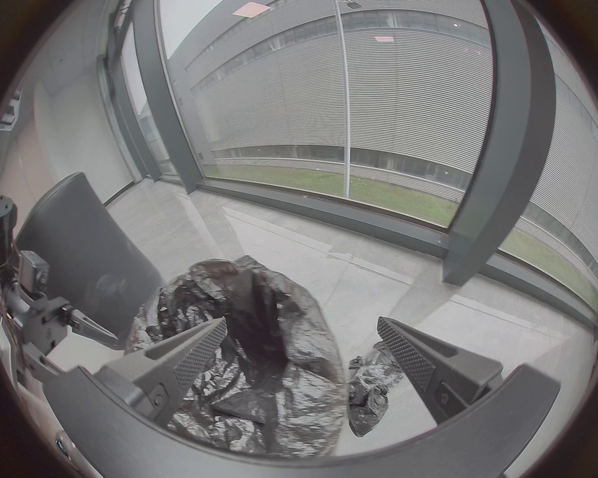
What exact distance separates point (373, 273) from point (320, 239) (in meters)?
0.199

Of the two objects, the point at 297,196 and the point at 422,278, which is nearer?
the point at 422,278

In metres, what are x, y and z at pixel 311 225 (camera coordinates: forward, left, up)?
(0.569, -0.047, 0.048)

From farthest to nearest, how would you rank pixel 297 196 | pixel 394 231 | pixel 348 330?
pixel 297 196
pixel 394 231
pixel 348 330

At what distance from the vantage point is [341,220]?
525 millimetres

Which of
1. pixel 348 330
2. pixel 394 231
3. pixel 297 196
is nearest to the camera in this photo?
pixel 348 330

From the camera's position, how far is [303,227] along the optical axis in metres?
0.568

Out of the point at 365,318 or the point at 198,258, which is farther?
the point at 198,258

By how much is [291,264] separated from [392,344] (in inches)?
15.86

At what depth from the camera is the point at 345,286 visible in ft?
1.297

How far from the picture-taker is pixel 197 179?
3.140 feet

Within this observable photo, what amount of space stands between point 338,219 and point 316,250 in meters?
0.134

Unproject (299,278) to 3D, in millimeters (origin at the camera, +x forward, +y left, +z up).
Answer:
(431, -2, -106)

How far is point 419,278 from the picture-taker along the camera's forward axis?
366 mm

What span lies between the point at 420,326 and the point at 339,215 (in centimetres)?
39.3

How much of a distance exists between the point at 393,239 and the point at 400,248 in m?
0.037

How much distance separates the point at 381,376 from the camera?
18.6cm

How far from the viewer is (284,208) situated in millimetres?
647

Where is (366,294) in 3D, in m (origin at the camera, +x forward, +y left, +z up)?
(0.369, -0.170, -0.137)

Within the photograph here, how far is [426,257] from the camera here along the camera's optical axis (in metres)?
0.406

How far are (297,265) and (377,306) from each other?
239 millimetres

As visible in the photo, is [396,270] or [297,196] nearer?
[396,270]

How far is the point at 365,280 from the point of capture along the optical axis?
39.6 cm
